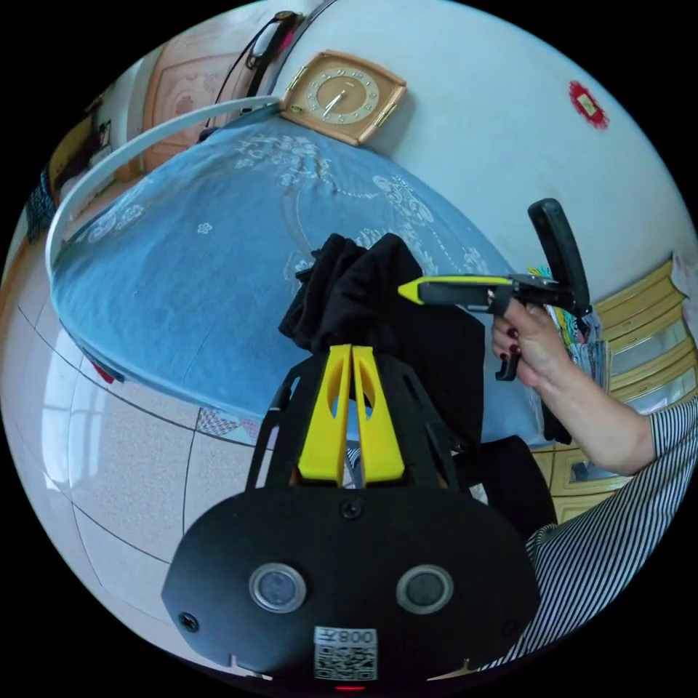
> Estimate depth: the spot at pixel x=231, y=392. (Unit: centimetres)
~28.1 centimetres
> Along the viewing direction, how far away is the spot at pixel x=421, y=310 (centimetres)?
~43.7 centimetres
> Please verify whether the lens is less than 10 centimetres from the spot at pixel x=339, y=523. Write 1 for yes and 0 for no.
1
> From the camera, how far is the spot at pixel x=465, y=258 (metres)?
~0.819 metres
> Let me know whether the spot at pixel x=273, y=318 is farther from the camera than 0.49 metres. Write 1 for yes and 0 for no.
0
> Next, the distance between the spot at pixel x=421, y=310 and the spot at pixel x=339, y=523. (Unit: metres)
~0.448 metres
